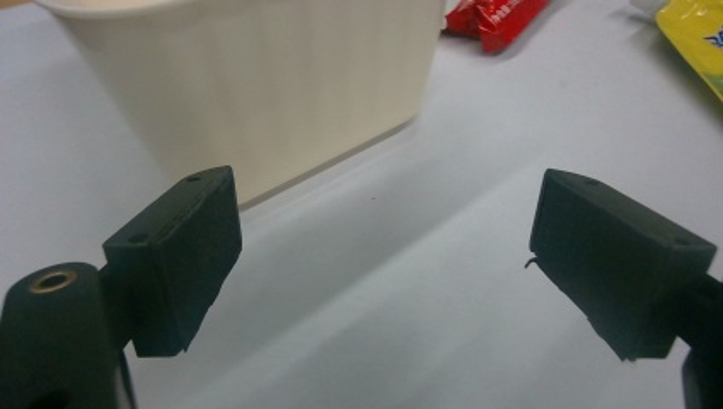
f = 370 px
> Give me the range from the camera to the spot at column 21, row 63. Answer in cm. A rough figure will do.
25 cm
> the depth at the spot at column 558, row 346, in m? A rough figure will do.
0.13 m
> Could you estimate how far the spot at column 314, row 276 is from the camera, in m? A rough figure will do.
0.14 m
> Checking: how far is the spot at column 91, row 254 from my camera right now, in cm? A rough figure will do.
15 cm
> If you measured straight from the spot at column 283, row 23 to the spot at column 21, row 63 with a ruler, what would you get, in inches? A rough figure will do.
10 in
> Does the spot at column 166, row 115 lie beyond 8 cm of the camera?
yes
